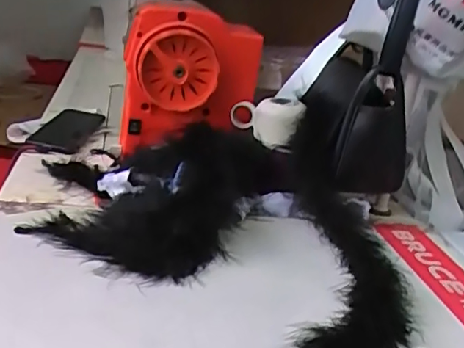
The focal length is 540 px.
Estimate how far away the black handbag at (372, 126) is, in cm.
60.8
